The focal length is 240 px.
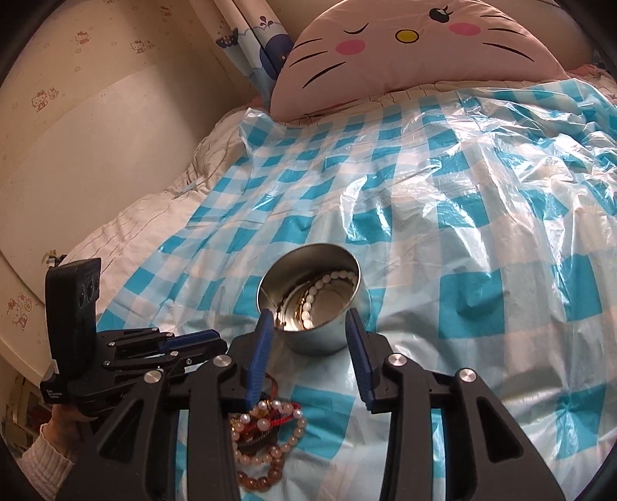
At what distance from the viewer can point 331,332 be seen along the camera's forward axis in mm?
177

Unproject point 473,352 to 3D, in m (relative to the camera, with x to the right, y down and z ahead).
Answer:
(0.119, 0.068, 0.132)

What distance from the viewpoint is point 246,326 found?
0.249 m

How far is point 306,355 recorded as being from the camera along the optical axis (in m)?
0.206

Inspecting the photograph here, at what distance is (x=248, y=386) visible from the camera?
7.0cm

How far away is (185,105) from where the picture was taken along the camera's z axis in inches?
31.33

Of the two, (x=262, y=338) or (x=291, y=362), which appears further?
(x=291, y=362)

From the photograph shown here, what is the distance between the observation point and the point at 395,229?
25.1 cm

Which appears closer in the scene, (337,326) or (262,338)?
(262,338)

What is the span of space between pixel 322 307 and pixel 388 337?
0.076 metres

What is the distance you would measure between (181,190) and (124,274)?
0.452m

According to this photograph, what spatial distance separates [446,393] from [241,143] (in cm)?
77.0

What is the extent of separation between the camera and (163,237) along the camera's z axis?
456mm

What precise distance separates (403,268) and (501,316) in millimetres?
108

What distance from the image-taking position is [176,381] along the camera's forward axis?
2.73 inches

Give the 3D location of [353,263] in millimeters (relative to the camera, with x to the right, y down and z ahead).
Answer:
(39, 4, 208)

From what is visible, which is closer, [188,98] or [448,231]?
[448,231]
